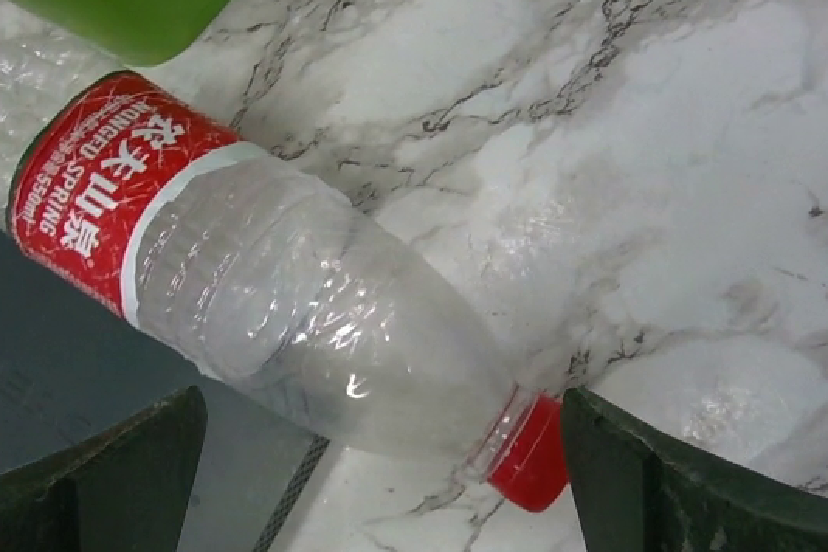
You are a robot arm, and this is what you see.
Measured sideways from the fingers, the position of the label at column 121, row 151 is 0.077 m to the left.
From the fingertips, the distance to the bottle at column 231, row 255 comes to 0.062 m.
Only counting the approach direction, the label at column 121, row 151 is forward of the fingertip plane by 0.073 m.
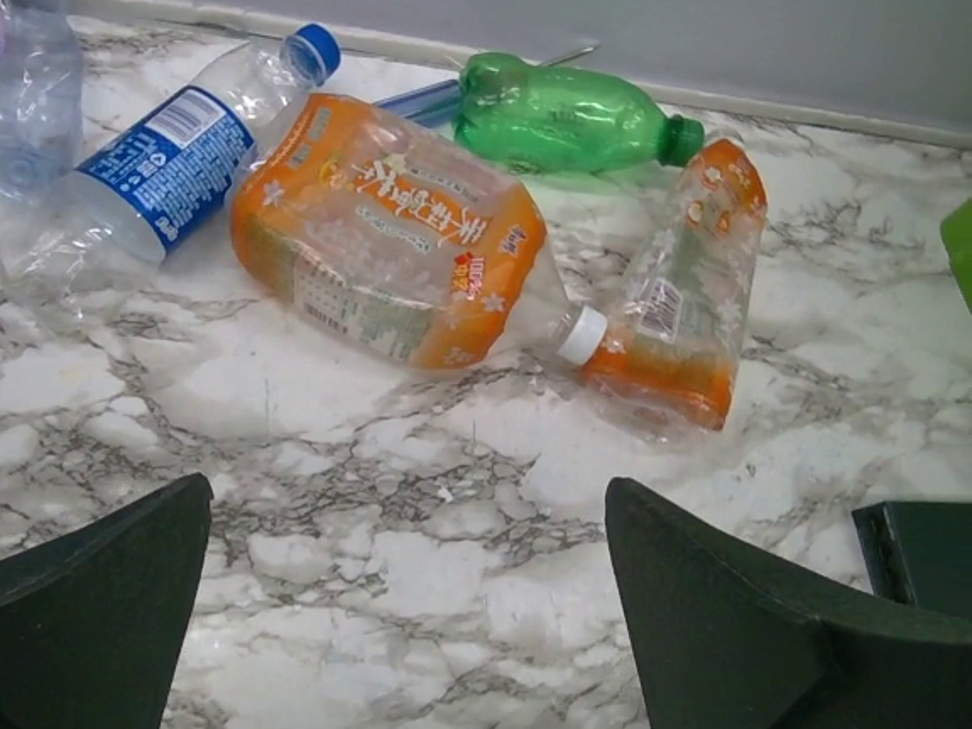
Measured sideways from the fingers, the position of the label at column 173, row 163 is 0.123 m to the left.
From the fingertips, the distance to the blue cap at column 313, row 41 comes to 0.340 m.
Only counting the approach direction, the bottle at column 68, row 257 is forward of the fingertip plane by 0.197 m.
